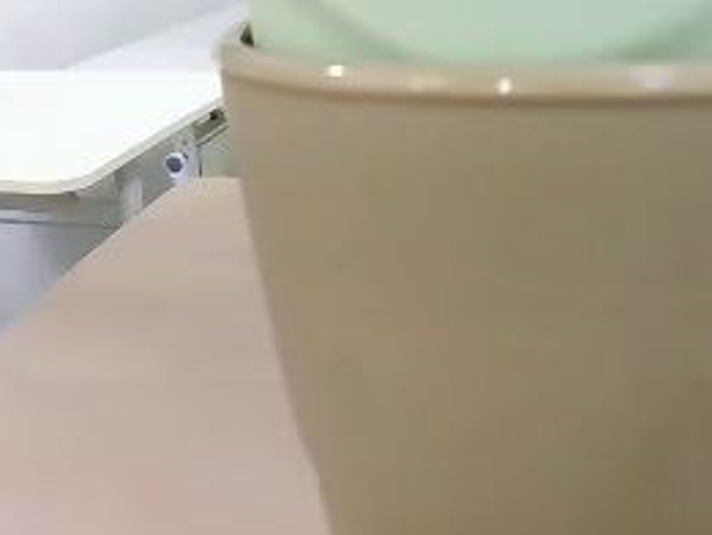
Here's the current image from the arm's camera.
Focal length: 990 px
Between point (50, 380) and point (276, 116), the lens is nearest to point (276, 116).
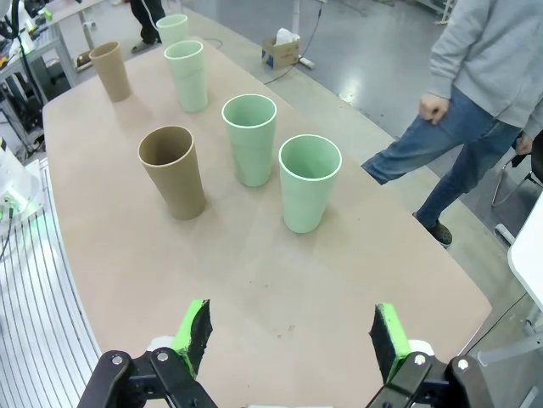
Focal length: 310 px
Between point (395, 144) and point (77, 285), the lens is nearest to point (77, 285).
